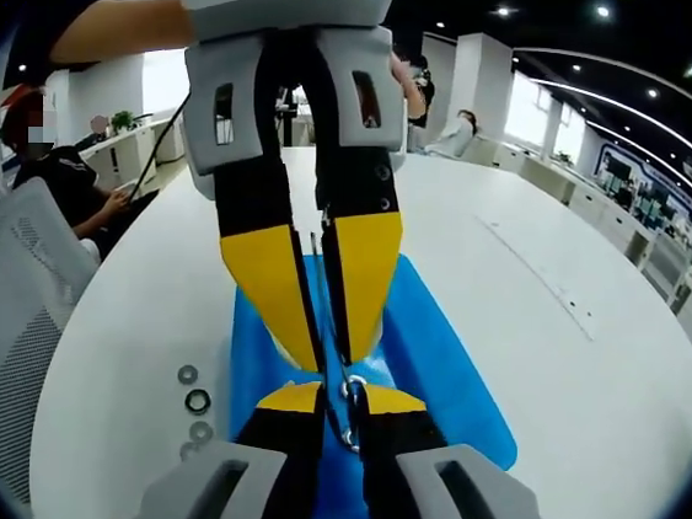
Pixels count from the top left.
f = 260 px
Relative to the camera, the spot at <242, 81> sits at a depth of 7 cm.
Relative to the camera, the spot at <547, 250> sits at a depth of 36 cm.
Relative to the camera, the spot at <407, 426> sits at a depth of 7 cm.
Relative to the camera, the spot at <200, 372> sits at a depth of 15 cm.
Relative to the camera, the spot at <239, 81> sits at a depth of 7 cm.
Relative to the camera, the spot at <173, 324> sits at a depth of 18 cm.
